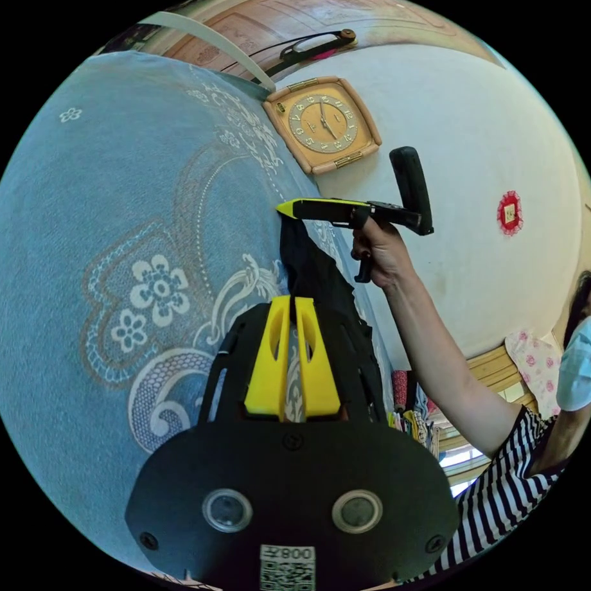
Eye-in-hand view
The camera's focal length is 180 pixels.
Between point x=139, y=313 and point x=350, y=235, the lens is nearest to point x=139, y=313.
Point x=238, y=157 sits 26.0 centimeters from the camera.
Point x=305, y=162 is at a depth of 67.5 centimeters.
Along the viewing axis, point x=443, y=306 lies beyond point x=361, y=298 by 38.0 centimeters.
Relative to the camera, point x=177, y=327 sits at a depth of 10.8 centimeters.
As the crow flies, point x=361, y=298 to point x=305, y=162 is 68.7 centimeters.
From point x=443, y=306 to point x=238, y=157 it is 172.1 centimeters.
